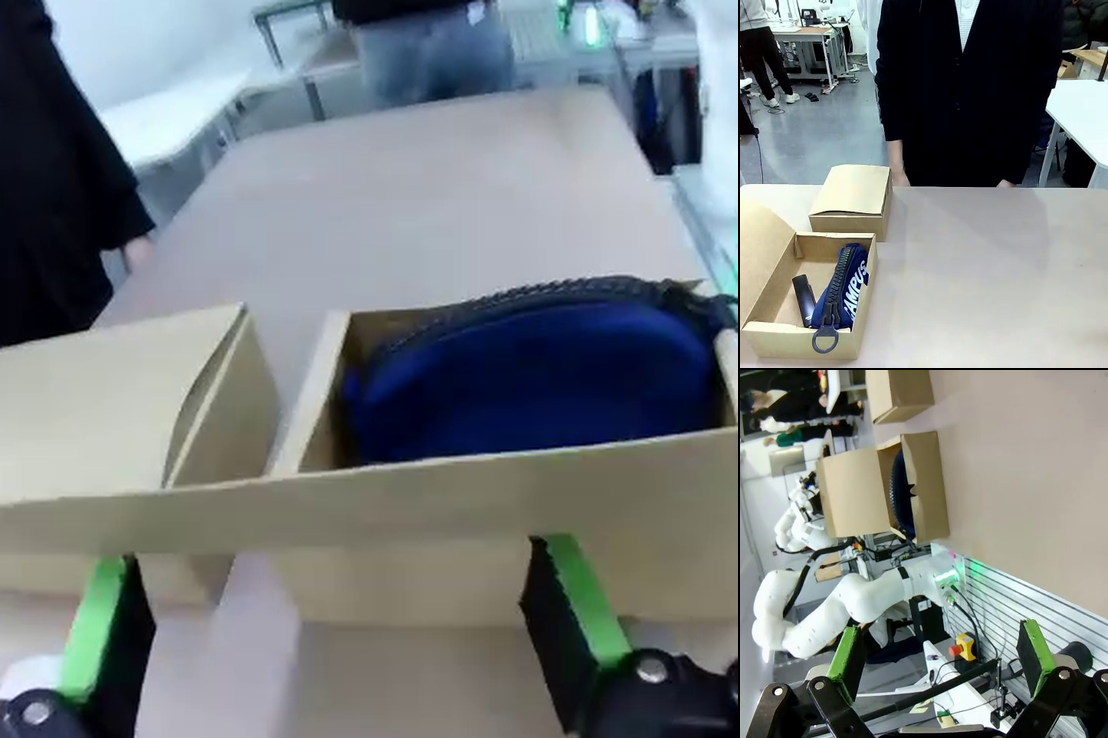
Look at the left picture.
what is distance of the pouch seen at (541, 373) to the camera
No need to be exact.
38 centimetres
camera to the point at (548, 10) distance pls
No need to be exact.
230 centimetres
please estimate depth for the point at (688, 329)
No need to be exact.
35 centimetres
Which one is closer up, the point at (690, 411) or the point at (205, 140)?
The point at (690, 411)
